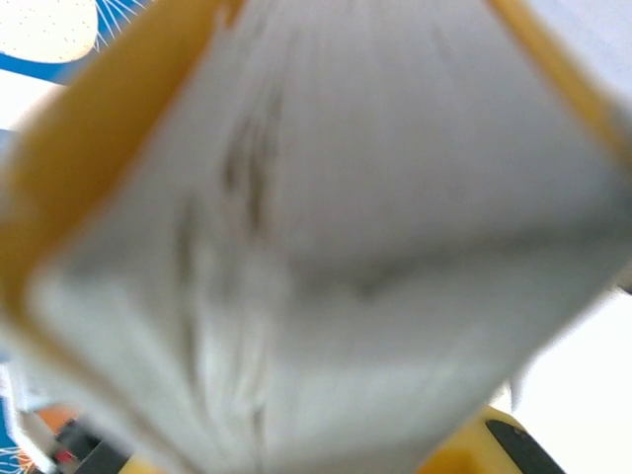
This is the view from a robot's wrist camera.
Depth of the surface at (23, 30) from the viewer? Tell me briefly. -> Roughly 17.9 inches.
